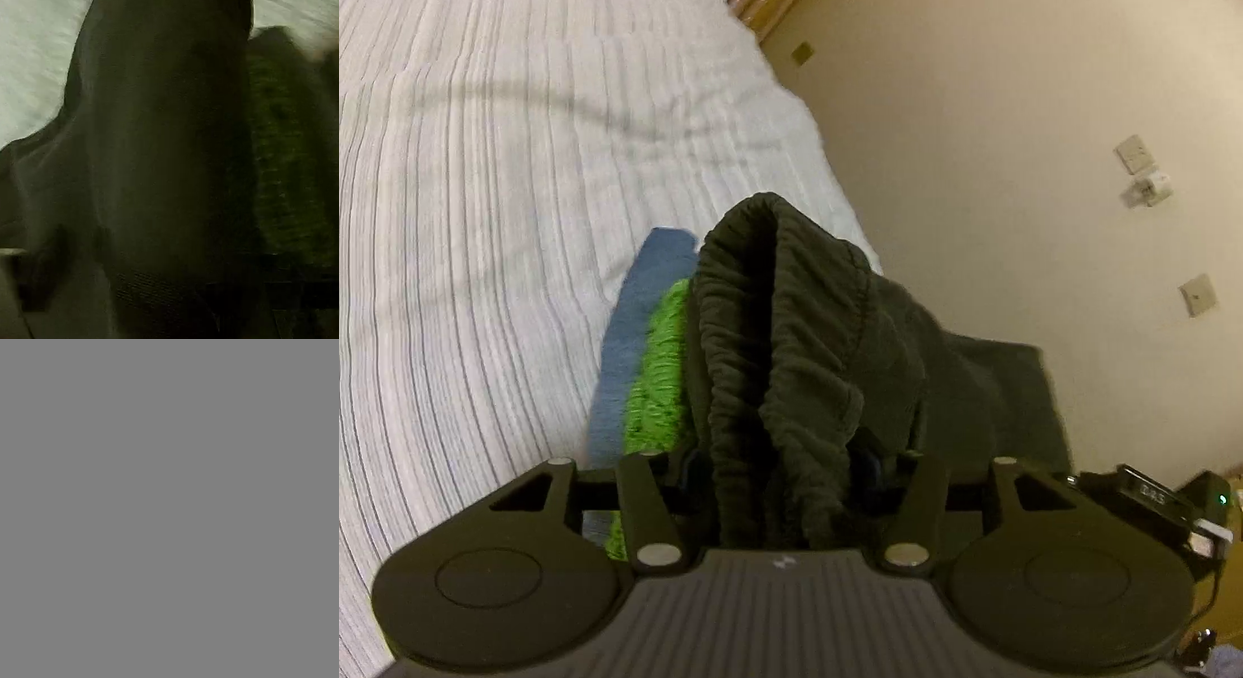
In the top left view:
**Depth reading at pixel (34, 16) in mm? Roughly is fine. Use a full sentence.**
The distance from the camera to pixel (34, 16) comes out to 617 mm.

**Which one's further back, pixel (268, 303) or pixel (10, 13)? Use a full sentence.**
Out of pixel (268, 303) and pixel (10, 13), the one further from the camera is pixel (10, 13).

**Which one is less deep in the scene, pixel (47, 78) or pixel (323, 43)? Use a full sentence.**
Of pixel (47, 78) and pixel (323, 43), nearest the camera position is pixel (323, 43).

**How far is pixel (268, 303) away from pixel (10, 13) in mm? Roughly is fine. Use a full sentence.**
A string stretched from pixel (268, 303) to pixel (10, 13) would measure 762 mm.

